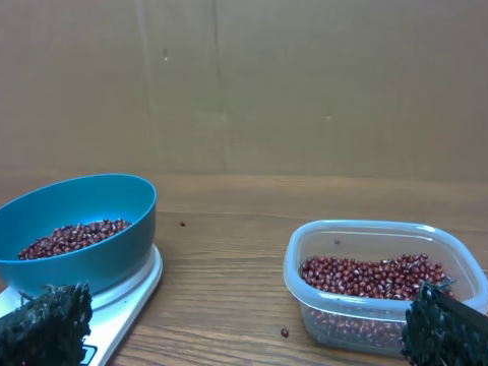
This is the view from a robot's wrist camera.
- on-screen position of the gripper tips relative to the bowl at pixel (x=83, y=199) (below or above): below
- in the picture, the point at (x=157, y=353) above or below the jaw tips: below
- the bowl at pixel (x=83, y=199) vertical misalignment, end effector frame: 4.6 in down
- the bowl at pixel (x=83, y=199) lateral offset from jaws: 8.3 in to the left
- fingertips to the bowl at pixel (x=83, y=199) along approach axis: 11.2 in
